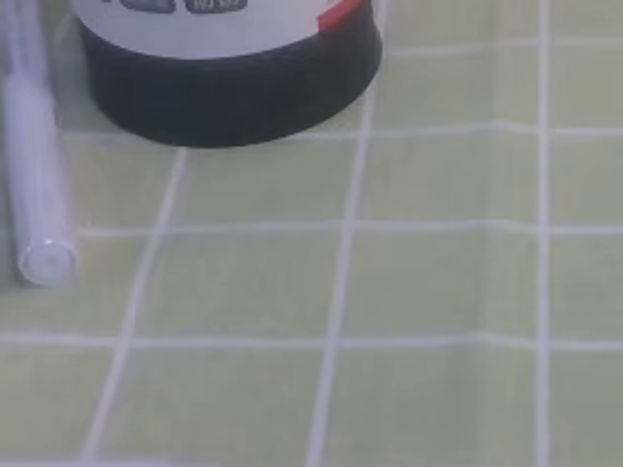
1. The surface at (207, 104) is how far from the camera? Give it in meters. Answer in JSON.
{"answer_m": 0.357}
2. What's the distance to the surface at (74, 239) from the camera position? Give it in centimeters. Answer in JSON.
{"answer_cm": 33.9}
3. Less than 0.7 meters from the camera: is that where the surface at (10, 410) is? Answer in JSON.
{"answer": true}
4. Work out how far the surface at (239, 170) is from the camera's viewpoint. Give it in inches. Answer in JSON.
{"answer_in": 14.1}
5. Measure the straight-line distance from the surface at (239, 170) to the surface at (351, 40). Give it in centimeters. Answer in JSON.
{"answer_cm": 4.3}
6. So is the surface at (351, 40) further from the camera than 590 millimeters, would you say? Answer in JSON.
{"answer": false}
